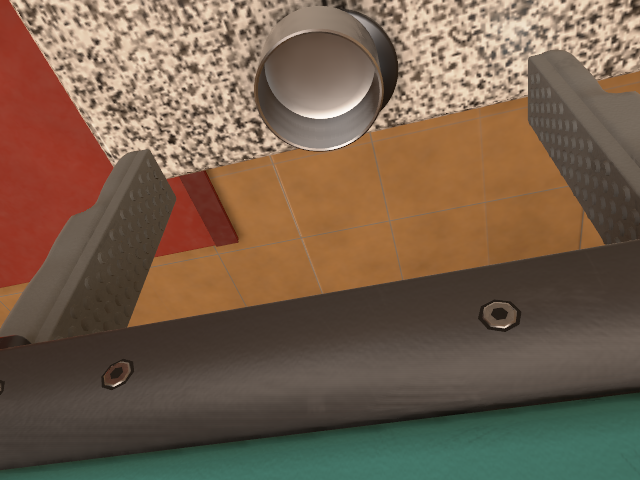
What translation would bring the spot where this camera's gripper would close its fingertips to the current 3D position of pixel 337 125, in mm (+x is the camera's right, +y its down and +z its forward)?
(14, -86, 363)

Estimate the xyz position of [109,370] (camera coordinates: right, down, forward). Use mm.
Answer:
(-29, 18, 68)

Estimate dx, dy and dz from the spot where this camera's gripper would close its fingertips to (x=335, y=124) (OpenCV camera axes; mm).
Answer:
(12, -88, 365)

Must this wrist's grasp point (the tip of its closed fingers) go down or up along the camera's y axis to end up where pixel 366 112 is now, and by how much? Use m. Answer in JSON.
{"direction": "up", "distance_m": 0.093}

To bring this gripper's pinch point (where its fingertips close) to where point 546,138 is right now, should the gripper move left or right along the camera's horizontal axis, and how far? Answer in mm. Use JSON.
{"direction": "right", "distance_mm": 54}

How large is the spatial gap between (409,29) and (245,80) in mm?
172

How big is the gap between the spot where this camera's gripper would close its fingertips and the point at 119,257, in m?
0.069

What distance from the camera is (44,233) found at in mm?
1652

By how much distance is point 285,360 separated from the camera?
0.204 feet

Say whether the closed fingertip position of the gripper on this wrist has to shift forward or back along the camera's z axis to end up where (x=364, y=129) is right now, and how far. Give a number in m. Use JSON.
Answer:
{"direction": "forward", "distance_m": 0.320}

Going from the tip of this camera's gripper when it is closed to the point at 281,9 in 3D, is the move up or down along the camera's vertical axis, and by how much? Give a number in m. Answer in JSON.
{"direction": "up", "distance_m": 0.186}

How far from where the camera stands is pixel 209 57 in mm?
503

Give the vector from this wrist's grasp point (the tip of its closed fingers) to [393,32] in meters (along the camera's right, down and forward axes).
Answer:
(0.067, -0.170, 0.336)

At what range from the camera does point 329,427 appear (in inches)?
2.20

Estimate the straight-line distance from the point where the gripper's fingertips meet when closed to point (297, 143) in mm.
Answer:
340

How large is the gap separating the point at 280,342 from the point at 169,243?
1.685 metres

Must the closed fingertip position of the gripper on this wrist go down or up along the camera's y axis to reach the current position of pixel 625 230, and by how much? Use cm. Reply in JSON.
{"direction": "down", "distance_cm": 3.0}

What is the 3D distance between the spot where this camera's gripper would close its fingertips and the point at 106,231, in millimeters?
69

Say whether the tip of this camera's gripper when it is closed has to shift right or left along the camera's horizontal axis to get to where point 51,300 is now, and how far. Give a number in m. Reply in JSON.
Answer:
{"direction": "left", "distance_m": 0.061}

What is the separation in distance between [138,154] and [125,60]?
1.356ft
